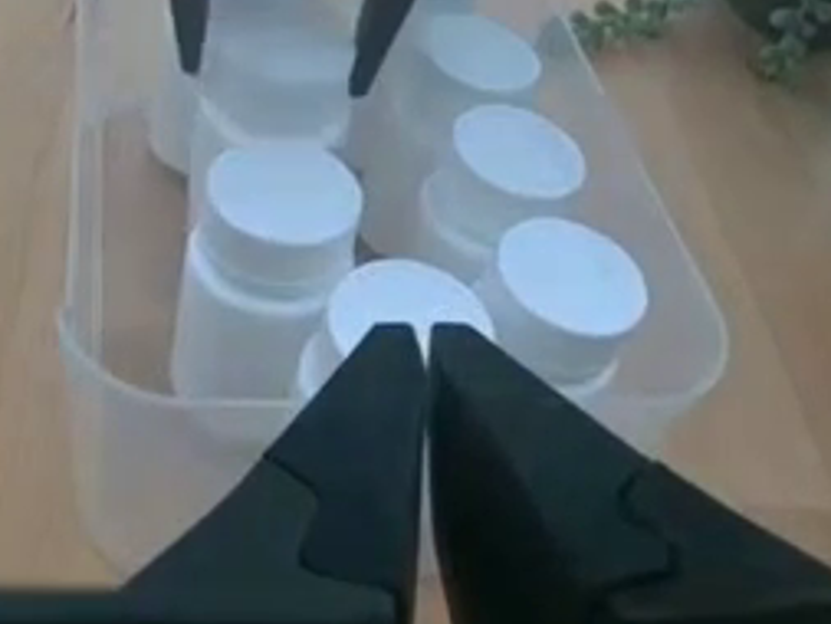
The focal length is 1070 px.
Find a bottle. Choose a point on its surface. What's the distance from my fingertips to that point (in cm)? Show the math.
Where the fingertips would meet: at (424, 395), depth ≈ 10.9 cm
Bottle: at (507, 178), depth ≈ 25.9 cm
Forward = object depth - fingertip depth = 25.9 - 10.9 = 15.0 cm
Right of the fingertips ≈ 3.5 cm
Down from the fingertips ≈ -2.7 cm
Total distance = √(forward² + right² + down²) = √(15.0² + 3.5² + (-2.7)²) = 15.6 cm
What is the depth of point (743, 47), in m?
0.478
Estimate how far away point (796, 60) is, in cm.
45.7
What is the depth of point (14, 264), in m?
0.306
